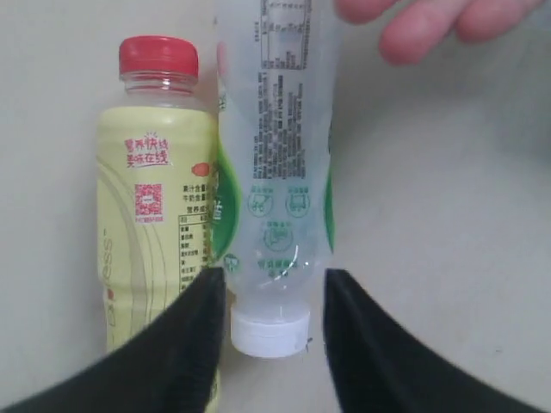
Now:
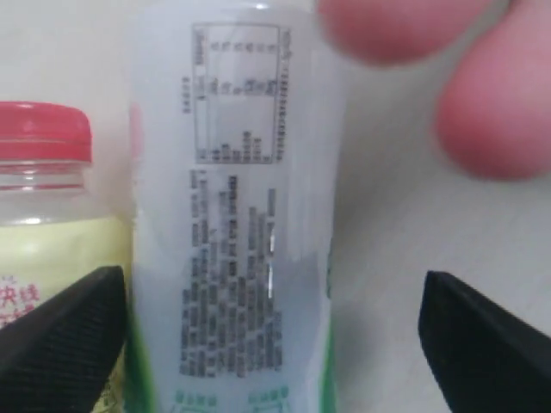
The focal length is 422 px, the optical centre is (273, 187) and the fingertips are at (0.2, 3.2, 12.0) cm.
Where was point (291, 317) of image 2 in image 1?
[310, 153]
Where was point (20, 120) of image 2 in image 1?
[162, 47]
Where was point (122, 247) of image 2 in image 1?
[211, 129]
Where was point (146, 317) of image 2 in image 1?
[234, 153]
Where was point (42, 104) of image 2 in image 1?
[173, 39]
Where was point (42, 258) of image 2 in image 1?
[171, 126]
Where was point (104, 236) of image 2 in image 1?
[203, 120]
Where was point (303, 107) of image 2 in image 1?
[317, 40]
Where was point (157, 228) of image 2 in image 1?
[239, 105]
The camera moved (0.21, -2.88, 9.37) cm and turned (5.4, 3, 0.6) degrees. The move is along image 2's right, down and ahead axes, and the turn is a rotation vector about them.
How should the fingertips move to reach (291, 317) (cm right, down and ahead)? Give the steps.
In image 1: (310, 153)
Lens distortion: small
Without the rotation = (310, 153) rotated by (-5.4, -3, -0.6) degrees = (288, 193)
Disparity in y = 193 − 317 = -124 px
Pixels from centre = 193 − 187 = 6 px
Depth = (focal length × move down − pixels from centre × move ahead) ÷ disparity = (422 × (-2.88) − 6 × 9.37) ÷ (-124) = (-1215.36 − 56.22) ÷ (-124) = -1271.58 ÷ (-124) = 10.3 cm
Right of the camera = (x − centre x) × depth ÷ focal length = (291 − 273) × 10.3 ÷ 422 = 0.4 cm
Down from the camera = (y − centre y) × depth ÷ focal length = (317 − 187) × 10.3 ÷ 422 = 3.2 cm
From the fingertips = (right, down, depth) − fingertips = (0.4, 3.2, 10.3) − (0.2, 3.2, 12.0) = (0.2, 0.0, -1.7) cm
If I closed now, would that point be between the fingertips? yes
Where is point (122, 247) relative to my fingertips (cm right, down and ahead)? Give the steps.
In image 1: (211, 129)
Lens distortion: small
Without the rotation = (211, 129) rotated by (-5.4, -3, -0.6) degrees = (188, 170)
Disparity in y = 170 − 247 = -77 px
Pixels from centre = 170 − 187 = -17 px
Depth = (focal length × move down − pixels from centre × move ahead) ÷ disparity = (422 × (-2.88) − (-17) × 9.37) ÷ (-77) = (-1215.36 − (-159.29)) ÷ (-77) = -1056.07 ÷ (-77) = 13.7 cm
Right of the camera = (x − centre x) × depth ÷ focal length = (122 − 273) × 13.7 ÷ 422 = -4.9 cm
Down from the camera = (y − centre y) × depth ÷ focal length = (247 − 187) × 13.7 ÷ 422 = 1.9 cm
From the fingertips = (right, down, depth) − fingertips = (-4.9, 1.9, 13.7) − (0.2, 3.2, 12.0) = (-5.1, -1.3, 1.7) cm
If I closed now, would that point be between the fingertips? no
